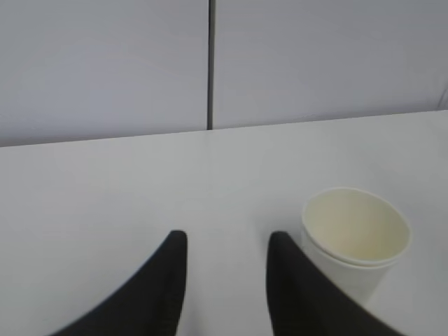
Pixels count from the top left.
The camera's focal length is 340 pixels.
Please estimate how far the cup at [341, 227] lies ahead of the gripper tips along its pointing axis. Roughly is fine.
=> around 150 mm
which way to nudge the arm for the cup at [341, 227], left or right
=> right
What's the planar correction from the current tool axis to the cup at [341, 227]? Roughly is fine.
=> right 95 mm / down 87 mm
